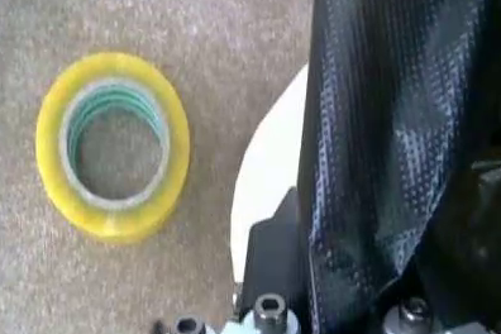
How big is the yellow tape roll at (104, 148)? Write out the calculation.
Real span ≈ 12.5 cm
Edges: (36, 148), (189, 148)
Apparent span = 189 - 36 = 153 px
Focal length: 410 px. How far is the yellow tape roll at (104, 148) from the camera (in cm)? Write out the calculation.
Distance = focal length · real span / apparent span = 410 · 12.5 / 153 = 33.5 cm
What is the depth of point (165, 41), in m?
0.419
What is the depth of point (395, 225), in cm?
9.5
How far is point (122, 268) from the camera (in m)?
0.377
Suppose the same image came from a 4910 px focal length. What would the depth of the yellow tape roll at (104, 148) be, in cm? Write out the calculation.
Distance = focal length · real span / apparent span = 4910 · 12.5 / 153 = 401.1 cm
